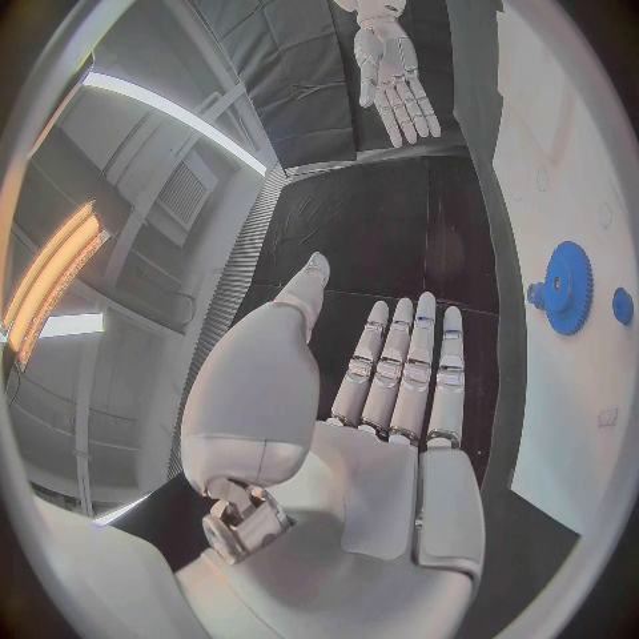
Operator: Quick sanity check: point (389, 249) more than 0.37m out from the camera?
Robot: Yes
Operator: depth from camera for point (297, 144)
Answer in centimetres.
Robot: Roughly 102.9cm
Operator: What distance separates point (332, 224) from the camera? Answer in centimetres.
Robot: Roughly 95.1cm
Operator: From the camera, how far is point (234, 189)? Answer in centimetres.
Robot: Roughly 164.8cm
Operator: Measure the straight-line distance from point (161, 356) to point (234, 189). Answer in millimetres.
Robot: Roughly 1525mm
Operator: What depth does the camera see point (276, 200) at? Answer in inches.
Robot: Roughly 52.5in
